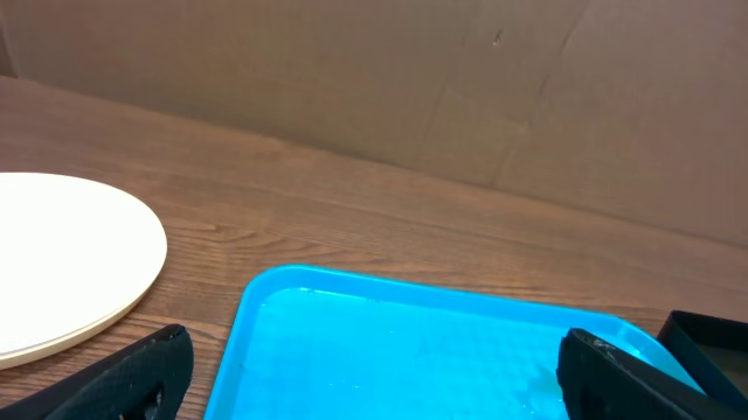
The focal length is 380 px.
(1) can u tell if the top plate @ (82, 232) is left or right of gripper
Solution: left
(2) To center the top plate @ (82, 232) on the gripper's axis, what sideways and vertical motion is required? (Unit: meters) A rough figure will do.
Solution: left by 0.24; down by 0.08
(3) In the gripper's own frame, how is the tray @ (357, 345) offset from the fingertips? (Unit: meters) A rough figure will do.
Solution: left by 0.01; down by 0.15; forward by 0.15
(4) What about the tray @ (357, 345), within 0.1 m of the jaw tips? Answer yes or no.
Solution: no
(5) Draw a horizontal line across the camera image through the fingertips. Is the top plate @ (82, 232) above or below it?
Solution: above
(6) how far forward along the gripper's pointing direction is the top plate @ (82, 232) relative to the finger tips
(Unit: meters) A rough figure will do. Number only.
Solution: 0.20
